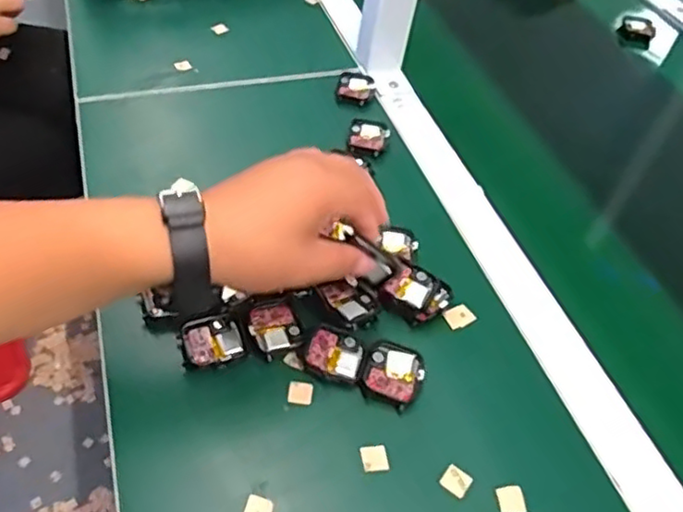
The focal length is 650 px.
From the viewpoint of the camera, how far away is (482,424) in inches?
17.77

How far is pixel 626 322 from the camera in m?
1.245

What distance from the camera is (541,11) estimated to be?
5.357 feet

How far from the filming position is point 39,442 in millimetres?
1124

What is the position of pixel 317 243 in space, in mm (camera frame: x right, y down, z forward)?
(-15, -8, 394)

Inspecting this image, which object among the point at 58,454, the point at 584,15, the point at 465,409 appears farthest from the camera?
the point at 584,15

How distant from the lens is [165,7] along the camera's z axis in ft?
2.491

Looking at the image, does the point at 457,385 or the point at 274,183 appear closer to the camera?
the point at 274,183

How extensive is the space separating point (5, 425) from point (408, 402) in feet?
3.134

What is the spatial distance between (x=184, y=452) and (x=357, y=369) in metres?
0.126

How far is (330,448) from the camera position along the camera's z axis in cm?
42.4

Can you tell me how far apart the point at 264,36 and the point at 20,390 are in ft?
2.700

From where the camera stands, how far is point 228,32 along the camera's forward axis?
2.382 ft

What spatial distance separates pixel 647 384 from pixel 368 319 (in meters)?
0.934

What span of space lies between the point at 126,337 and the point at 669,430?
1.056 metres

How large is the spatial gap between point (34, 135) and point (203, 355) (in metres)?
0.505

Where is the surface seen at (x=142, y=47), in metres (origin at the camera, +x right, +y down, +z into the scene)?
(-0.232, -0.243, 0.731)

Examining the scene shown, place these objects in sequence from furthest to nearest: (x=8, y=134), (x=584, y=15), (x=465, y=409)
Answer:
(x=584, y=15)
(x=8, y=134)
(x=465, y=409)

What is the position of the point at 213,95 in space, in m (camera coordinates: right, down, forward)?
(-0.132, -0.165, 0.654)

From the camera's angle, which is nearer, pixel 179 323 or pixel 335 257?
pixel 335 257

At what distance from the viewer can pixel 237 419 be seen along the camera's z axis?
0.430 m

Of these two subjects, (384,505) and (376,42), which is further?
(376,42)

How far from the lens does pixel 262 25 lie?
2.467 ft
